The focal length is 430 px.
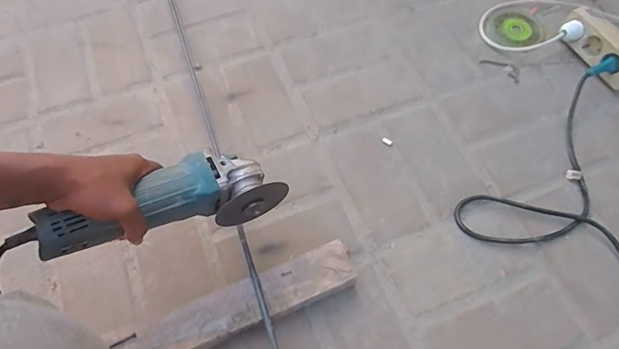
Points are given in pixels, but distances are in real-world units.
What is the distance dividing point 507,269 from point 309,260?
0.27m

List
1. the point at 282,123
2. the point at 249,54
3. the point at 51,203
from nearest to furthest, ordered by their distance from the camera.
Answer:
the point at 51,203, the point at 282,123, the point at 249,54

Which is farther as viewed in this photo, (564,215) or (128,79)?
(128,79)

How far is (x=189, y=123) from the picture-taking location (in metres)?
0.70

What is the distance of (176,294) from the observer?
1.889 feet

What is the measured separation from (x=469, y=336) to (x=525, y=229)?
174mm

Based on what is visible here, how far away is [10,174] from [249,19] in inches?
21.79

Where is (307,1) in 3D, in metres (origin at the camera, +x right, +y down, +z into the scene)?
(-0.004, -0.329, 0.838)

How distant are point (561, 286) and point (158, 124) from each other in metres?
0.64

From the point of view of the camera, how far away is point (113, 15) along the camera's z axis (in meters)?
0.83

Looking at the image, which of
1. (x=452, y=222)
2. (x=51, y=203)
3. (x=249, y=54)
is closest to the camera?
(x=51, y=203)

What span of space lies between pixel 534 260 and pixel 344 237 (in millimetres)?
259

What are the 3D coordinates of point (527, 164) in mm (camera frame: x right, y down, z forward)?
(331, -15, 673)

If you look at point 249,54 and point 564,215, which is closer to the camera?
point 564,215

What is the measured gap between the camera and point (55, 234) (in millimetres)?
419

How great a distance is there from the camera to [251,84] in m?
0.74

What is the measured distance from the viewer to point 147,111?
28.06 inches

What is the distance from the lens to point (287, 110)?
71.7 cm

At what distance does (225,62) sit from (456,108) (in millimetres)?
401

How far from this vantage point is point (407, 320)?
1.830 feet

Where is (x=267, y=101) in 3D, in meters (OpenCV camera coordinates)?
(-0.070, -0.121, 0.726)

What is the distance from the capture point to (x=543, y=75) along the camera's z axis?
756 mm

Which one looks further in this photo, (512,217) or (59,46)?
(59,46)
